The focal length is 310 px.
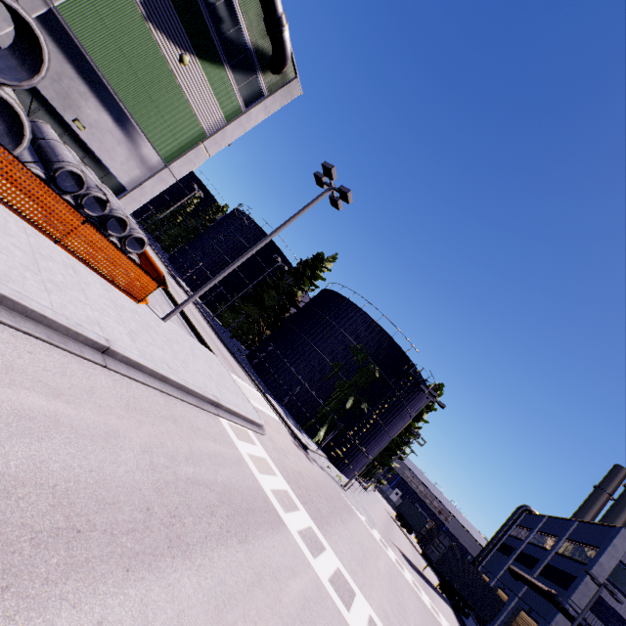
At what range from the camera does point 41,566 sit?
9.62 feet

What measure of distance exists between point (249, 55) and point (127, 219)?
1228 cm

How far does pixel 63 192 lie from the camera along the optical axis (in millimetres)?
11039

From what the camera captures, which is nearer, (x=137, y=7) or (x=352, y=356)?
(x=137, y=7)

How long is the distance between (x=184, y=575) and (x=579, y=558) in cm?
4017

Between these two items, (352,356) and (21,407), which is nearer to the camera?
(21,407)

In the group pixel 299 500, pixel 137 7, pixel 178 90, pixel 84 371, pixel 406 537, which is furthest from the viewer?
pixel 406 537

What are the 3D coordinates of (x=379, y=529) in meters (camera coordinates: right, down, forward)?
(5.19, 17.02, 24.59)

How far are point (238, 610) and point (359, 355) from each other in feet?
85.3

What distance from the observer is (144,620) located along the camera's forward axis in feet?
11.1

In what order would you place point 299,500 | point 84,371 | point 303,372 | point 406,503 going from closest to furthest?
point 84,371
point 299,500
point 303,372
point 406,503

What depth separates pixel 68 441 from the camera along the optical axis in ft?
14.2

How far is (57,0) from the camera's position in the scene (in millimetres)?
12023

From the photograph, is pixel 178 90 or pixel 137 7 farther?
pixel 178 90

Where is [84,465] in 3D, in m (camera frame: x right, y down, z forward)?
(-3.12, 2.07, 4.27)

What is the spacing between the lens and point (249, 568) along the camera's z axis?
5777 millimetres

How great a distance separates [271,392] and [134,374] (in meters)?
23.1

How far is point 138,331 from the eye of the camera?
373 inches

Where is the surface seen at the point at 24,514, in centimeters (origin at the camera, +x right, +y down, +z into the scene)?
(-290, 203, 315)

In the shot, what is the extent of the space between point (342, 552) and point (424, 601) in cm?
1174

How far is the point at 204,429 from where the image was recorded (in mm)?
8953

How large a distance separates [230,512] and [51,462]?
13.2 ft

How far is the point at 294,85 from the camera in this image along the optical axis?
1992cm
